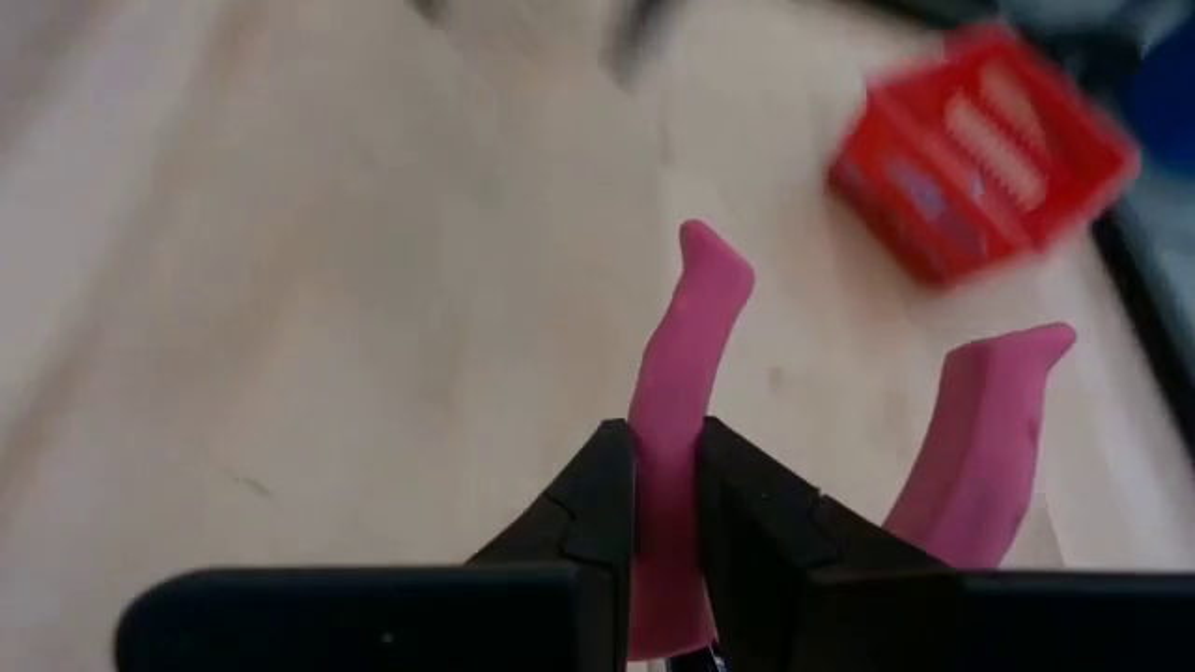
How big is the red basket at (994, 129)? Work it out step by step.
Physical span: about 10.6 cm
Edges: (891, 76), (1053, 238)
Apparent span = sqrt((1053 - 891)^2 + (238 - 76)^2) = 229 px
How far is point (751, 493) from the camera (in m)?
0.076
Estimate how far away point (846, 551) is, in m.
0.061
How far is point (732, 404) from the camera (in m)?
0.238
